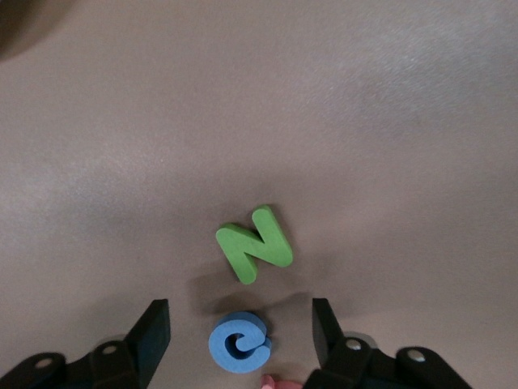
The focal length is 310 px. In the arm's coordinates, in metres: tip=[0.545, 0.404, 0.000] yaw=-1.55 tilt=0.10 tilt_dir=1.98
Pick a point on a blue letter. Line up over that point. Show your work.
Blue letter: pixel (236, 342)
Going straight down, the gripper lands at: (241, 306)
Gap right in the picture ~ -0.002 m
Gap up in the picture ~ -0.018 m
Picture right, in the arm's axes = (cos(yaw), sin(yaw)) = (cos(-1.55), sin(-1.55)) = (0.021, -1.000)
Picture up, in the arm's axes = (-sin(yaw), cos(yaw)) = (1.000, 0.021)
Move = gap right * picture right + gap up * picture up = -0.002 * (0.021, -1.000) + (-0.018) * (1.000, 0.021) = (-0.018, 0.002) m
Target = tip + move = (0.545, 0.404) + (-0.018, 0.002) = (0.527, 0.406) m
Distance to move = sqrt((-0.018)**2 + 0.002**2) = 0.018 m
Lined up before the move (within 0.02 m)? 0.018 < 0.02, so yes
